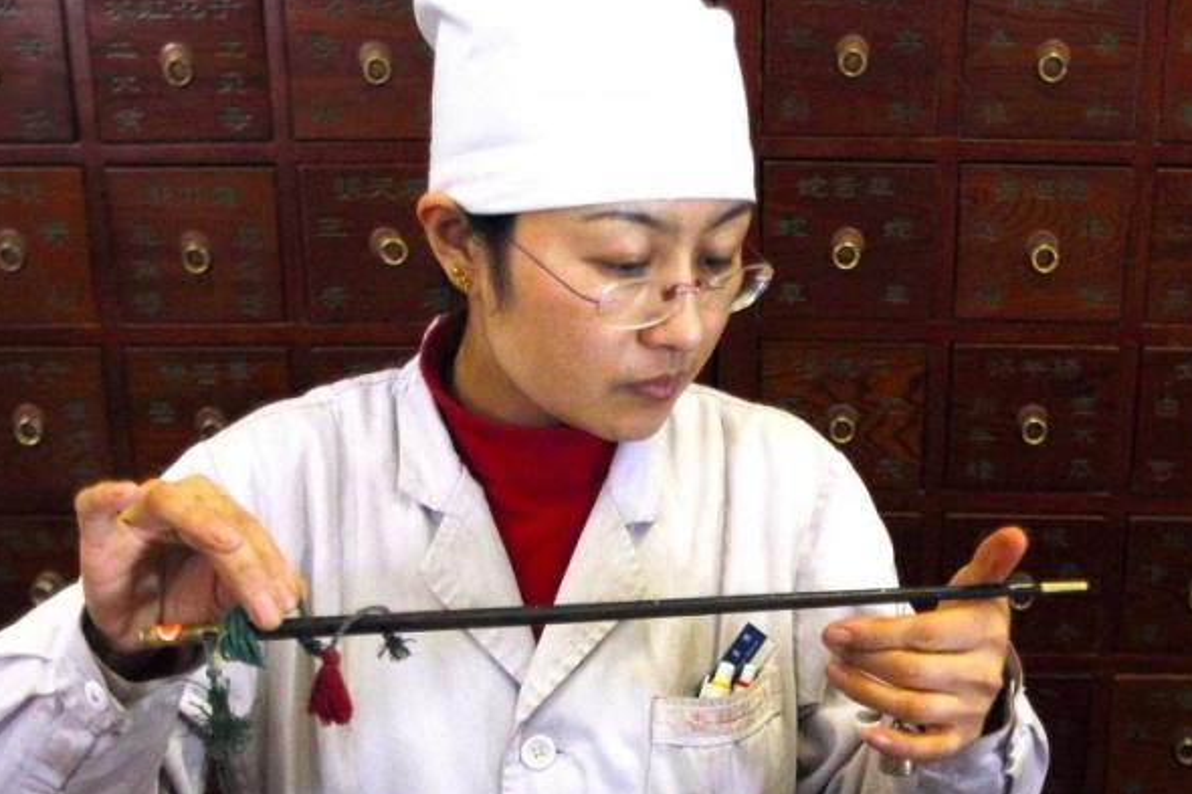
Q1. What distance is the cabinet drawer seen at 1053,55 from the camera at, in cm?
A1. 185.0

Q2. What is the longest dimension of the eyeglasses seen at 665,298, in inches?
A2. 5.5

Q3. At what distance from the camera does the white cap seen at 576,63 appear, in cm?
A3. 110.0

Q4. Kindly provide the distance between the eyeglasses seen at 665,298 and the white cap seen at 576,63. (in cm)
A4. 14.4

